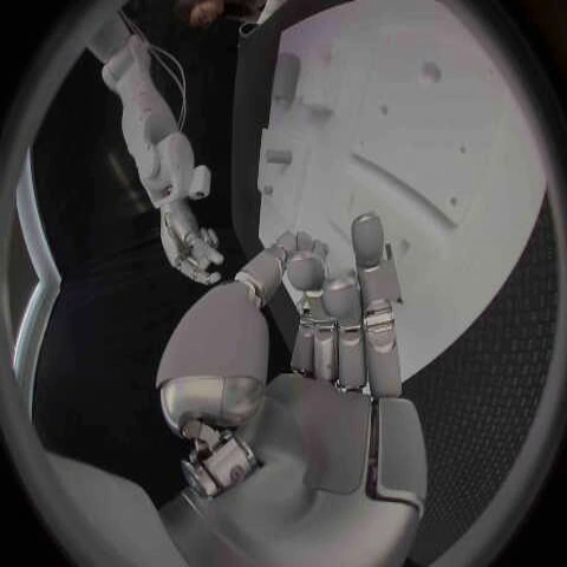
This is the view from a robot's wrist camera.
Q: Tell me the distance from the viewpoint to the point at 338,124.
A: Roughly 138 mm.
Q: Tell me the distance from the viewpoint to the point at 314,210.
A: Roughly 206 mm.
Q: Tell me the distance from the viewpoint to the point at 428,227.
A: Roughly 93 mm.
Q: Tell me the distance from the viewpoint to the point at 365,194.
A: Roughly 130 mm.
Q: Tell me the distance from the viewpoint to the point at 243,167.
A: Roughly 437 mm.
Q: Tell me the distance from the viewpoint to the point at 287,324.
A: Roughly 361 mm.
